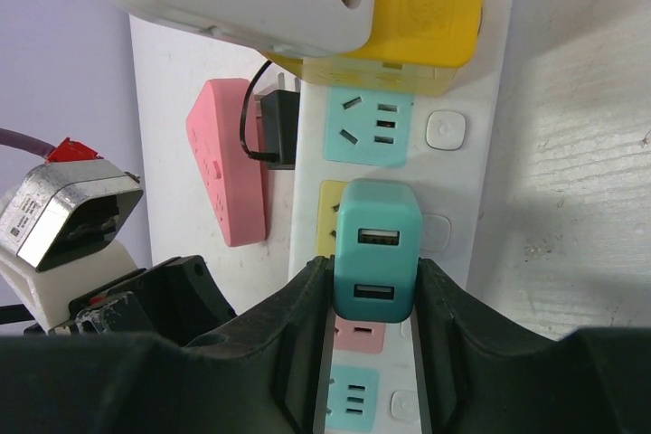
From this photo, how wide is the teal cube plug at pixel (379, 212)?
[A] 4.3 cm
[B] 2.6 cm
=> [B]
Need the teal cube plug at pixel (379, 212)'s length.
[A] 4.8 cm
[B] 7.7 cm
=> [A]
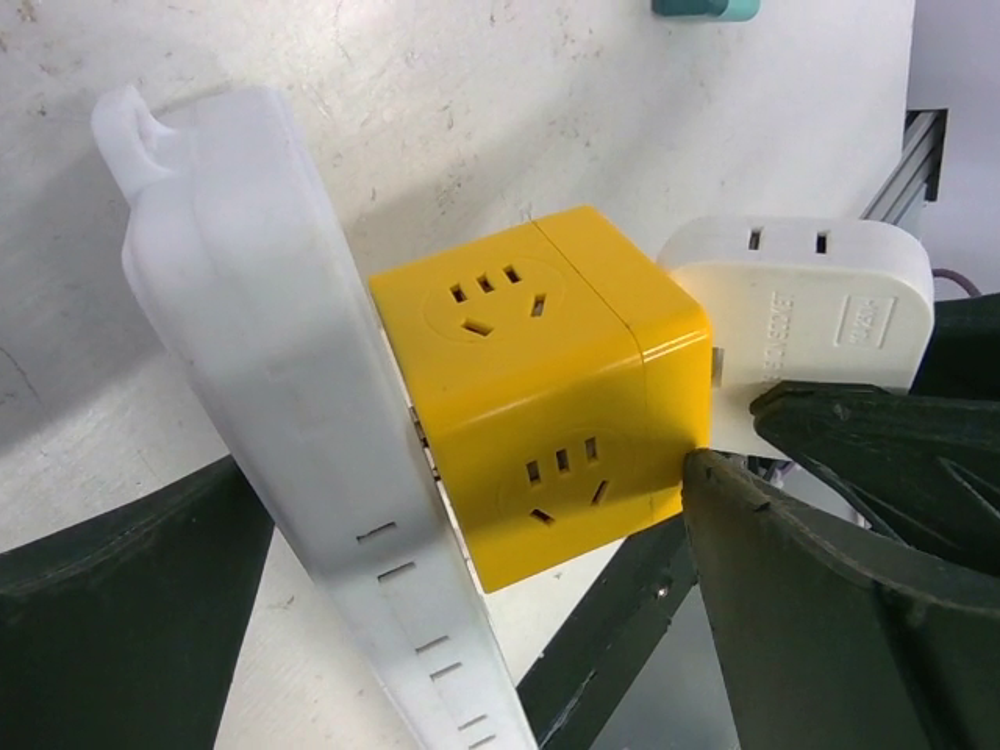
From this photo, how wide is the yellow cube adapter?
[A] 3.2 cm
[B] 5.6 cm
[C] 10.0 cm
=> [B]
